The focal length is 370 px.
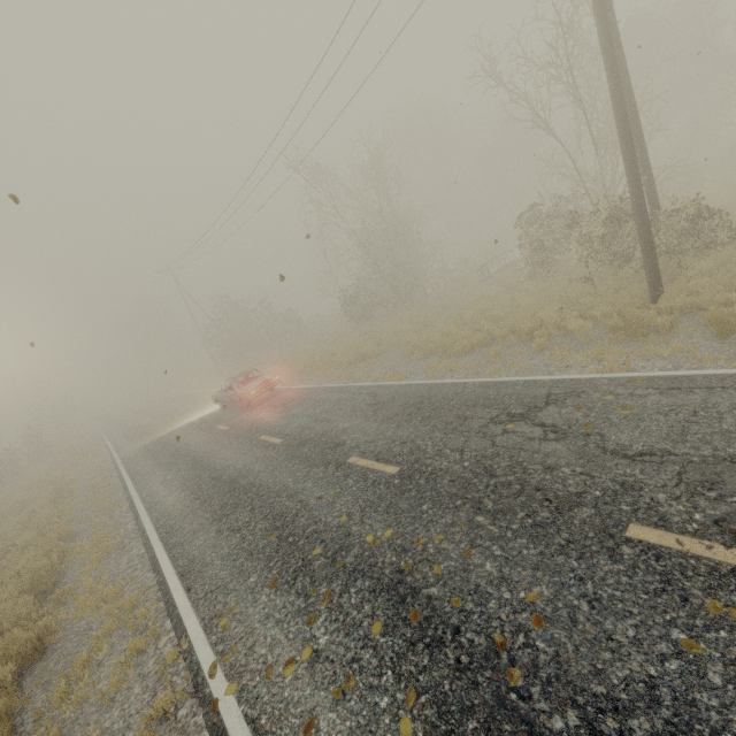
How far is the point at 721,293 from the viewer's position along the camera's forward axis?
7.60 metres

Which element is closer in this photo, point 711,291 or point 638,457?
point 638,457

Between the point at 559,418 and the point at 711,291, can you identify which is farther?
the point at 711,291

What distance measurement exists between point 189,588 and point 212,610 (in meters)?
1.01

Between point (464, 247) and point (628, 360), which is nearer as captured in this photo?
point (628, 360)

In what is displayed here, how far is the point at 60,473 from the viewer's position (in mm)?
20547

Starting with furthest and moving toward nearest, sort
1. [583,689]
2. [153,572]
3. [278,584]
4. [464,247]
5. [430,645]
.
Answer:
[464,247], [153,572], [278,584], [430,645], [583,689]

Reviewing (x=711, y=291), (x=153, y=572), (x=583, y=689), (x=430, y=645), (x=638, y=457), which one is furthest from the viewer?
(x=711, y=291)

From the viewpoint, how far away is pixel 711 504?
3584 mm

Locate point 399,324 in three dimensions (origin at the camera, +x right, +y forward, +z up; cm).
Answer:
(169, 1964, 230)

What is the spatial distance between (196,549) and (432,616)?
528 cm

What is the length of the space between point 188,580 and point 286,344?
30663 millimetres

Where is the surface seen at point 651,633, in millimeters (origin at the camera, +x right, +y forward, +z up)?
(2192, 2846, -2050)

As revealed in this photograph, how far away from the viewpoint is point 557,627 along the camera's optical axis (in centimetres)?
316

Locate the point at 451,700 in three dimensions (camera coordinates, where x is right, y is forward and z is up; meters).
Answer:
(0.68, 3.02, -2.73)

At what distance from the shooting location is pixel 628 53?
27.7 m

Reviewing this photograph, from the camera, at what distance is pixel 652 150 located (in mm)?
28172

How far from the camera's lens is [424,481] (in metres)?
5.86

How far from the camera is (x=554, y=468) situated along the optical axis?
4926 mm

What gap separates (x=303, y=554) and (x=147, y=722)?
94.0 inches

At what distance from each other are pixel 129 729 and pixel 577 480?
6093 mm

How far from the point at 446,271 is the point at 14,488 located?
30.9 meters

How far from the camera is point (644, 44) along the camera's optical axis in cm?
2697
